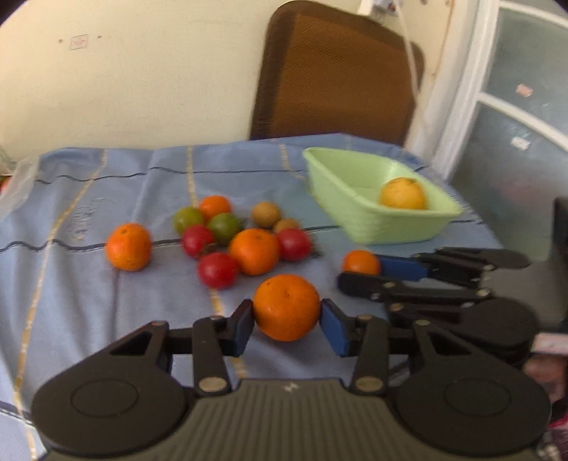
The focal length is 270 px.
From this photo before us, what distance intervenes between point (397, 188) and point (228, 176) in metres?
0.223

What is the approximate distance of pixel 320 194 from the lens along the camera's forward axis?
0.315 m

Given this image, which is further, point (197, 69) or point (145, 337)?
point (197, 69)

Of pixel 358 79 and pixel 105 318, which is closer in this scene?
pixel 105 318

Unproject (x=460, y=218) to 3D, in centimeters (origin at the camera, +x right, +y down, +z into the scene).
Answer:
(30.2, -4.4, 39.9)

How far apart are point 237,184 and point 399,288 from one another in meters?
0.248

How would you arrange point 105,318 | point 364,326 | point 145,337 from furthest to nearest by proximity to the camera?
point 105,318 > point 364,326 > point 145,337

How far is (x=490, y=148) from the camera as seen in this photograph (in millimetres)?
427

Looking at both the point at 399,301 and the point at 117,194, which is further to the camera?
the point at 117,194

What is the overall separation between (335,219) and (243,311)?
19.3 cm

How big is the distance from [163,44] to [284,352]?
449 millimetres

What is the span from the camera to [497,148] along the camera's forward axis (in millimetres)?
407

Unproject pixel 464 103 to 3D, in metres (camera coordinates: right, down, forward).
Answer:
(0.396, -0.319, 0.441)

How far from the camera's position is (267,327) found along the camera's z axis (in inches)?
5.38

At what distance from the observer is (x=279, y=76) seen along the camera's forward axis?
0.382 meters

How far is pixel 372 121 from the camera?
0.508 metres

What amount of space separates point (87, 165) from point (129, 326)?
0.330 m

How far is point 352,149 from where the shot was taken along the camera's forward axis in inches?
20.06

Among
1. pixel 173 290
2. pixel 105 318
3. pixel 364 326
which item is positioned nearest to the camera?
pixel 364 326

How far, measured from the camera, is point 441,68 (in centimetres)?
46.6

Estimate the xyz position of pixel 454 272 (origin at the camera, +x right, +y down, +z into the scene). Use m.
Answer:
(0.124, 0.022, 0.171)

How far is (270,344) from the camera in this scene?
0.159 m

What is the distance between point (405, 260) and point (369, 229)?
64mm
